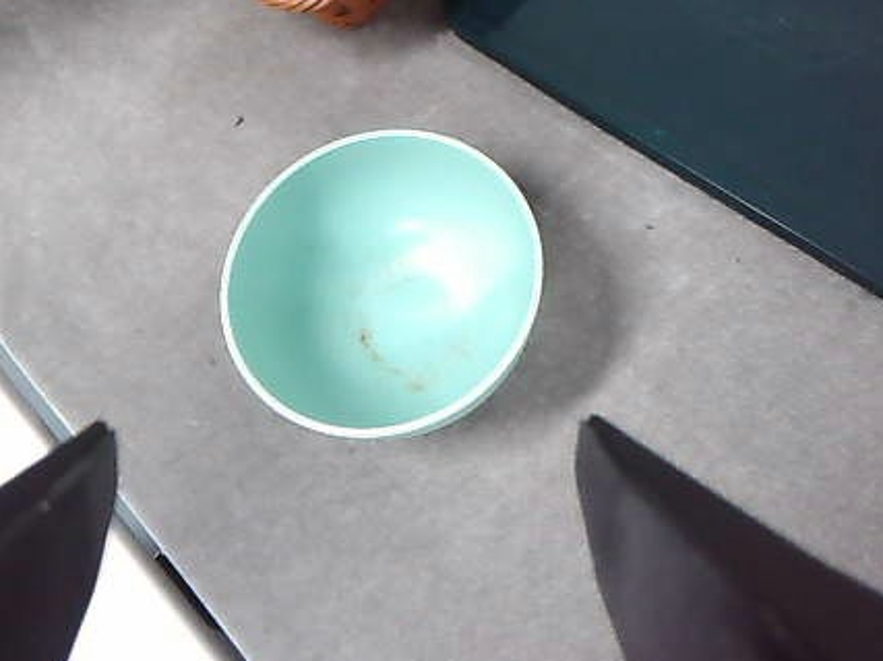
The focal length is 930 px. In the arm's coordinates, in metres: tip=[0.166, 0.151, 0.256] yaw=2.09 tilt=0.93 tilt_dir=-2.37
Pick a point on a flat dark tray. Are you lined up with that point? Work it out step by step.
Flat dark tray: pixel (743, 23)
Spot straight below the gripper: (556, 644)
Error right in the image ≈ 0.102 m
Error up in the image ≈ 0.238 m
Image right, in the arm's axes = (cos(yaw), sin(yaw)) = (cos(2.09), sin(2.09)) = (-0.496, 0.868)
Image up, in the arm's axes = (-sin(yaw), cos(yaw)) = (-0.868, -0.496)
Move = error right · image right + error up · image up = 0.102 · (-0.496, 0.868) + 0.238 · (-0.868, -0.496) = (-0.257, -0.030) m
Goal = tip + move = (0.166, 0.151) + (-0.257, -0.030) = (-0.091, 0.121) m
Distance to move = √((-0.257)² + (-0.030)²) = 0.259 m
Lined up (within 0.02 m)? 0.259 ≥ 0.02, so no
